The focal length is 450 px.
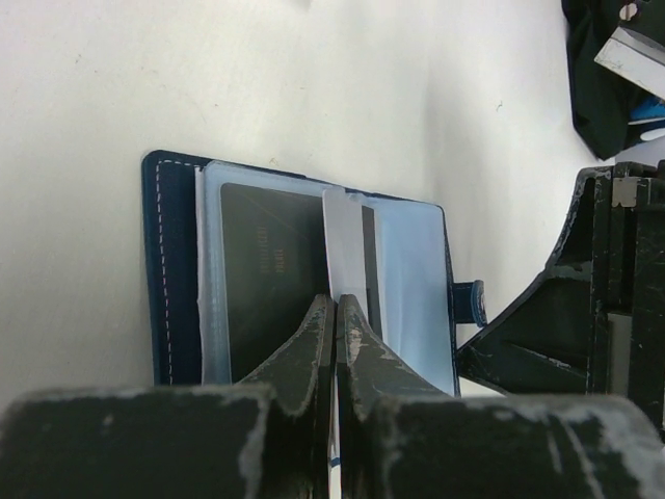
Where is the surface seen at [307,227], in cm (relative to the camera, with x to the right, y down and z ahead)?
(-0.9, -0.8, 16.3)

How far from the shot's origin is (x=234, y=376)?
0.444 ft

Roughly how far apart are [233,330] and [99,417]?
10.5 cm

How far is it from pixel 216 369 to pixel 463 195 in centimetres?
19.1

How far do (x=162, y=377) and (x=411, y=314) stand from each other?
0.112m

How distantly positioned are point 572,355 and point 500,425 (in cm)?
16.9

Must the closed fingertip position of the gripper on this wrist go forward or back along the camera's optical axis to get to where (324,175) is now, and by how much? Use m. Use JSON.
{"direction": "forward", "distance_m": 0.032}

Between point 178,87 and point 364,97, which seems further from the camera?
point 364,97

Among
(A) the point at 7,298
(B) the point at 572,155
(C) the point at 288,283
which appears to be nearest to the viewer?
(A) the point at 7,298

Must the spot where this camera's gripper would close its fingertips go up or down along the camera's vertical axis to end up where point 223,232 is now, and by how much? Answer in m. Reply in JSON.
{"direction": "up", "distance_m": 0.024}

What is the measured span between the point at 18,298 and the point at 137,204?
0.122 feet

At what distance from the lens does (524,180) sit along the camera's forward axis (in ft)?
1.148

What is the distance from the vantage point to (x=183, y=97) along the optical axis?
13.9 cm

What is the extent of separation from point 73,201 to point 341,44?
0.450 ft

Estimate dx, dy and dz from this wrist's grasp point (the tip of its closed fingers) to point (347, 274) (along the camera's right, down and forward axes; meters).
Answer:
(0.004, -0.010, 0.018)

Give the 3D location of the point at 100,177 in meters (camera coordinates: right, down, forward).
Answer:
(-0.061, -0.019, 0.119)

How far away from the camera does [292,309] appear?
0.154 meters

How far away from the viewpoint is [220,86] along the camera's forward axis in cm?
15.0

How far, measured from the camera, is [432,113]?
25.4cm

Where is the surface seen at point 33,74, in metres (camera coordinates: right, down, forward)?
(-0.073, -0.043, 0.110)

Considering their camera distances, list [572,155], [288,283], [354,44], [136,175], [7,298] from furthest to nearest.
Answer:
1. [572,155]
2. [354,44]
3. [288,283]
4. [136,175]
5. [7,298]

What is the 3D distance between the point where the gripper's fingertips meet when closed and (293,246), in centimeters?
2.6

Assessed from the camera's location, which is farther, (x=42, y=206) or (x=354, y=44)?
(x=354, y=44)

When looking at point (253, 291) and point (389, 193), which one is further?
point (389, 193)

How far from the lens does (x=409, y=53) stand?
0.244 m

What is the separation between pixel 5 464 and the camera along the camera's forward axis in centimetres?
3.1

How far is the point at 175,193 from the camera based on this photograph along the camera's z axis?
0.131m
